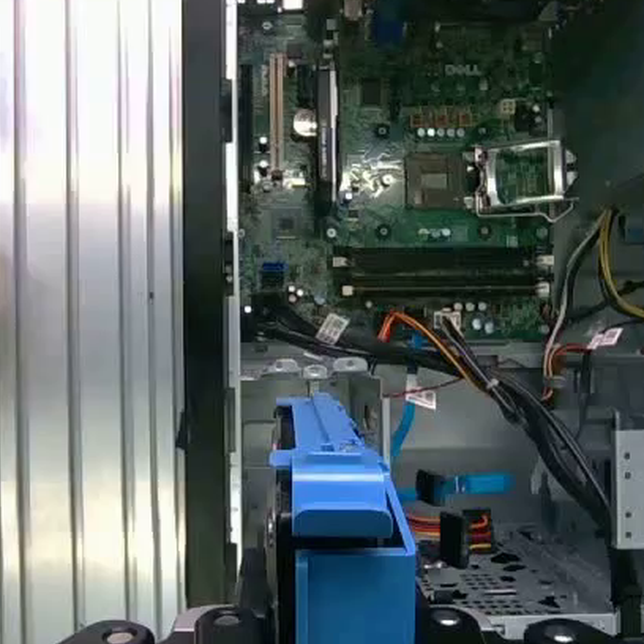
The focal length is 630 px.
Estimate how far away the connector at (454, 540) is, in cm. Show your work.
Physical size ≈ 2.5 cm
Endpoints: (454, 513), (454, 565)
Apparent size = 565 - 513 = 52 px
Distance from the camera = focal length × physical size / apparent size = 630 × 2.5 / 52 = 30.3 cm
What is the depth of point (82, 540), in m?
0.477
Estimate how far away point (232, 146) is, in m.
0.310
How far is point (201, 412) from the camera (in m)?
0.301
